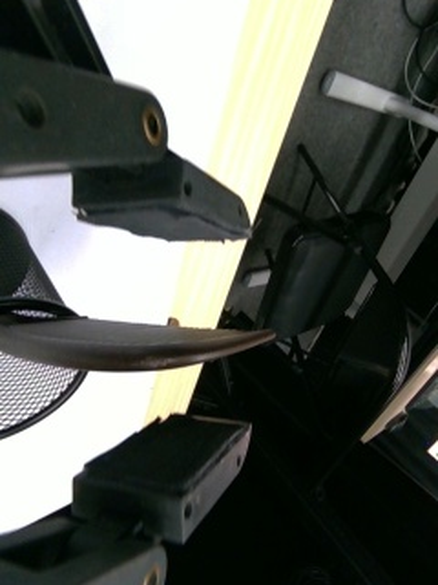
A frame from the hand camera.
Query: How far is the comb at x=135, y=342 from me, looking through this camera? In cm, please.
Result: Approximately 8.5 centimetres.
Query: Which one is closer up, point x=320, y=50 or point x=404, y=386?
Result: I'd say point x=404, y=386.
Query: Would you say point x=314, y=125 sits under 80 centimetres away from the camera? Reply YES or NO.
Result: NO
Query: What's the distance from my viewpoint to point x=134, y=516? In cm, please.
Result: The depth is 7.7 centimetres.
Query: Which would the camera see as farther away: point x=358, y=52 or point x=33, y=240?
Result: Farther: point x=358, y=52
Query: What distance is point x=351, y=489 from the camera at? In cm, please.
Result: About 116.1 centimetres.
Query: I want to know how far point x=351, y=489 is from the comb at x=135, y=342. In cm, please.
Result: approx 128.8 centimetres
